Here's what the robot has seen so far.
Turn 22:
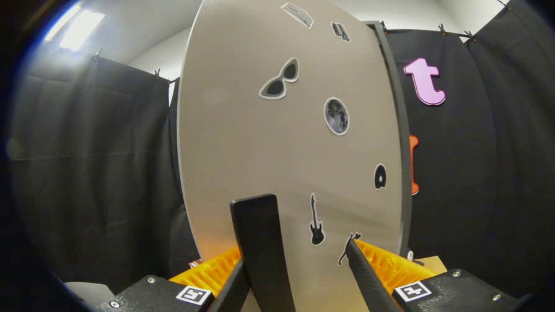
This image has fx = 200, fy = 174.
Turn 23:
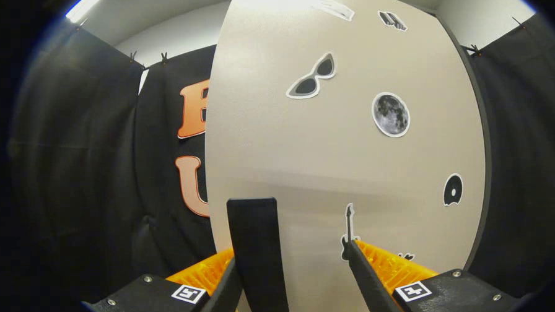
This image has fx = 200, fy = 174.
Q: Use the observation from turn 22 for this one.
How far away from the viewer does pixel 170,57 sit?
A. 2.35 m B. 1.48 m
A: B
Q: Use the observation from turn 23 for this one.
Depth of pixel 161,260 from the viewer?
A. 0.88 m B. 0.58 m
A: A
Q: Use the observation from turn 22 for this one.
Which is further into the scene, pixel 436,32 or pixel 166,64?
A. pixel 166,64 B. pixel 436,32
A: A
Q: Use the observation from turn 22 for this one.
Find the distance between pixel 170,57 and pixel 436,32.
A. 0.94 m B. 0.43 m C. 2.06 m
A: C
